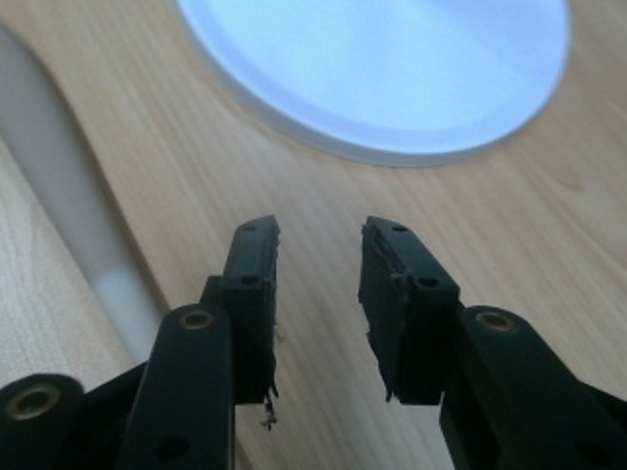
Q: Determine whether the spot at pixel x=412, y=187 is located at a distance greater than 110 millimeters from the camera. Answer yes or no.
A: Yes
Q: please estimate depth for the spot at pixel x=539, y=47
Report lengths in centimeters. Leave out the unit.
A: 23
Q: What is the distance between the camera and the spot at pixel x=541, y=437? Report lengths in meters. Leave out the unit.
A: 0.05
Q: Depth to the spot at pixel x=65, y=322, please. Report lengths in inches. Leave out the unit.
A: 6
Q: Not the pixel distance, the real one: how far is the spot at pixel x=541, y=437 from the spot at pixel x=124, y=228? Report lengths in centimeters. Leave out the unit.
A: 15
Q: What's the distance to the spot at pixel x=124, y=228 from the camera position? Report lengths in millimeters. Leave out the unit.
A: 159
